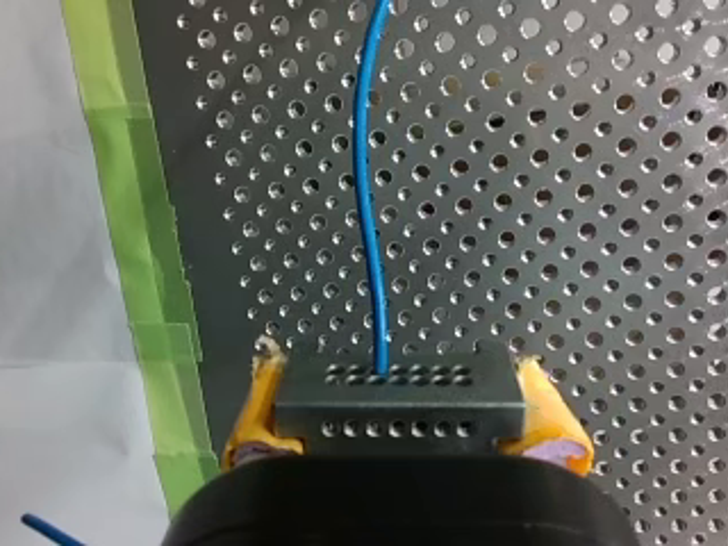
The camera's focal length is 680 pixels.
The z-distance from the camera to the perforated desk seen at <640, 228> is thirty-four centimetres.
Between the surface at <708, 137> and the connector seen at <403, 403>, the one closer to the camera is the connector seen at <403, 403>.
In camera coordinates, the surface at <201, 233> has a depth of thirty-nine centimetres.
